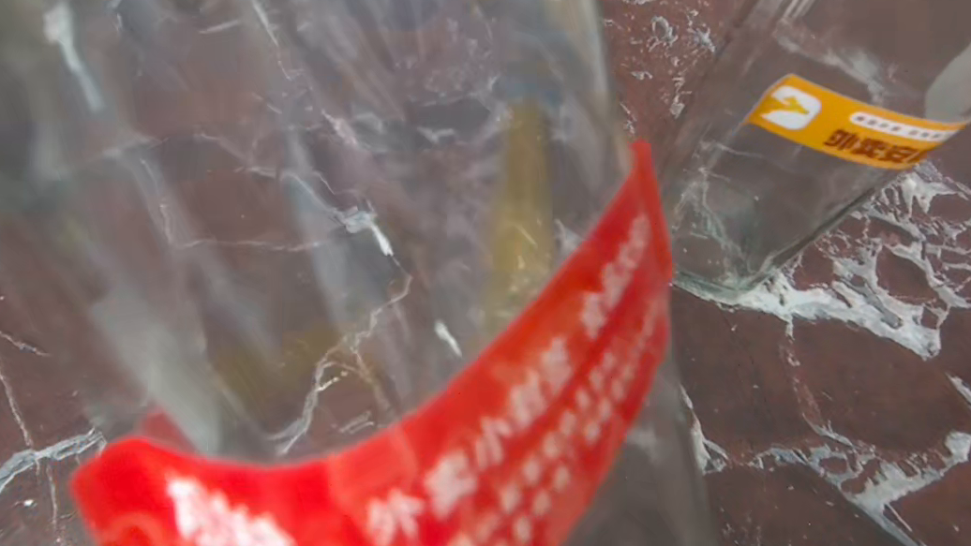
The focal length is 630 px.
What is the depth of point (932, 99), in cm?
14.6
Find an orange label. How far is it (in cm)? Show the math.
Location: (810, 113)
Edges: (762, 101), (932, 150)
Size in the image = sqrt((932 - 762)^2 + (150 - 101)^2) = 177 px
True size: about 4.4 cm
Distance from the camera = focal length * true size / size in the image = 630 * 4.4 / 177 = 15.7 cm
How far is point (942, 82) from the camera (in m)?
0.142
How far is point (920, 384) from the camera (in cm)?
25.9
